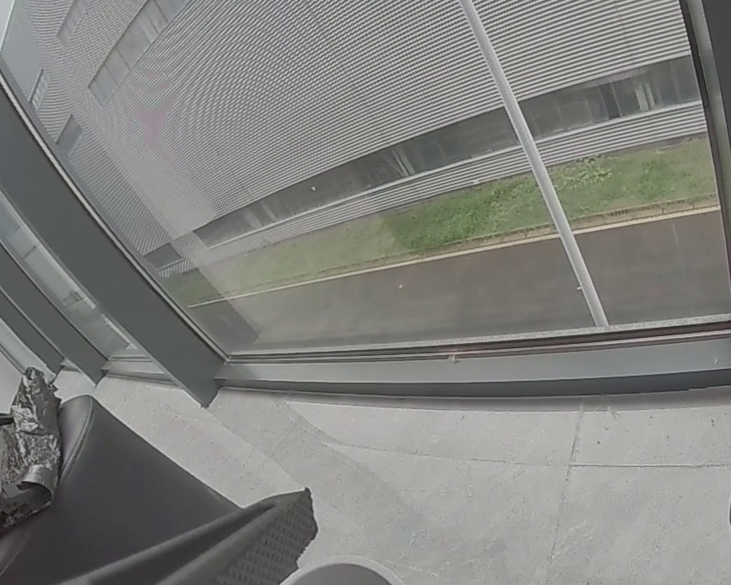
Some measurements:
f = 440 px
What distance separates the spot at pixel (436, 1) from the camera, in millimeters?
approximately 440 millimeters

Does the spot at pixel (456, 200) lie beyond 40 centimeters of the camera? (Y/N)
Y

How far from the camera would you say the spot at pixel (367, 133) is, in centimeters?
approximately 61.8 centimeters

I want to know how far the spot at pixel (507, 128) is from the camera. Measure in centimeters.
approximately 50.5 centimeters

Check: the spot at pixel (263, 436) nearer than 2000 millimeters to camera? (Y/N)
Y

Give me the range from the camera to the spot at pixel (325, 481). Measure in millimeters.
approximately 885 millimeters

